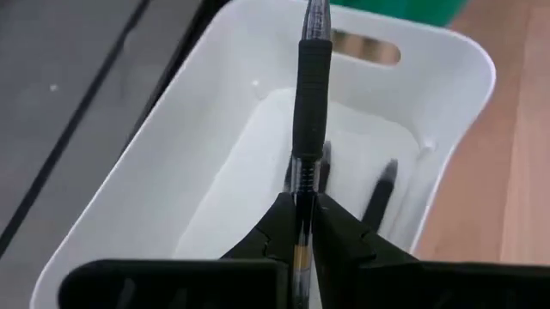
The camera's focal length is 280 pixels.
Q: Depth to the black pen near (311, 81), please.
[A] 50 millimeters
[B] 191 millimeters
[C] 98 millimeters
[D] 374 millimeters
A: [C]
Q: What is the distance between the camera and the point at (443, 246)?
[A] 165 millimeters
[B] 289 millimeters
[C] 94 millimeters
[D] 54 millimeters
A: [A]
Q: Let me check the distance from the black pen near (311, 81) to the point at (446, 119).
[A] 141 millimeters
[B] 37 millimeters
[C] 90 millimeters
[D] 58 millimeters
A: [C]
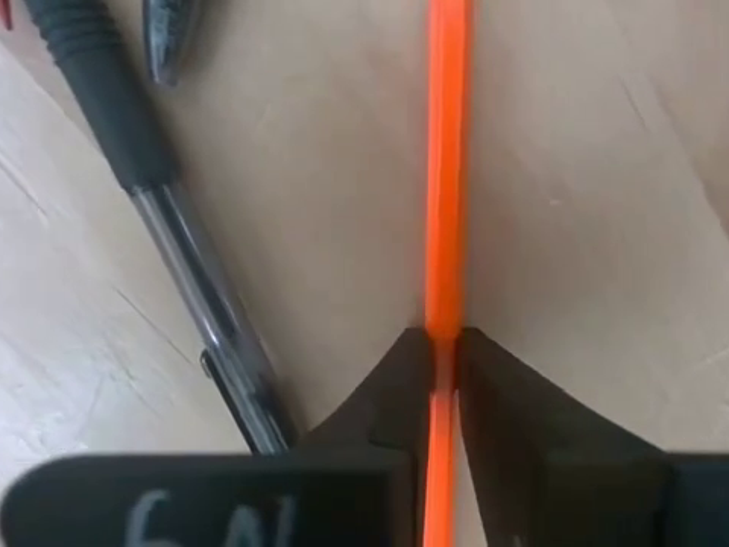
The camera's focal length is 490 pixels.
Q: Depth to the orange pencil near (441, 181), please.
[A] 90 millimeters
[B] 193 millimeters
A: [A]
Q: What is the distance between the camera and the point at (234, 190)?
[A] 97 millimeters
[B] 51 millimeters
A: [A]
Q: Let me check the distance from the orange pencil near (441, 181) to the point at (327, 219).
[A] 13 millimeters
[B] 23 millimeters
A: [B]
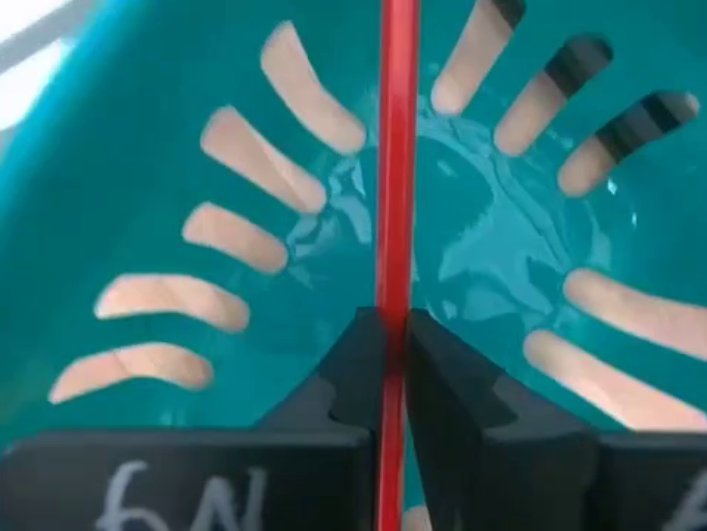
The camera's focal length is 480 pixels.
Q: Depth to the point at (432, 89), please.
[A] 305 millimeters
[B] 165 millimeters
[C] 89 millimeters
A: [B]
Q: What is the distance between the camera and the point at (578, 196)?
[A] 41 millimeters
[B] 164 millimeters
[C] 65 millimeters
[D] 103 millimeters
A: [B]
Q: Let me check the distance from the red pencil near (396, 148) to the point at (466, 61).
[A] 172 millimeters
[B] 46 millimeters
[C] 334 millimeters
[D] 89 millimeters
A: [D]
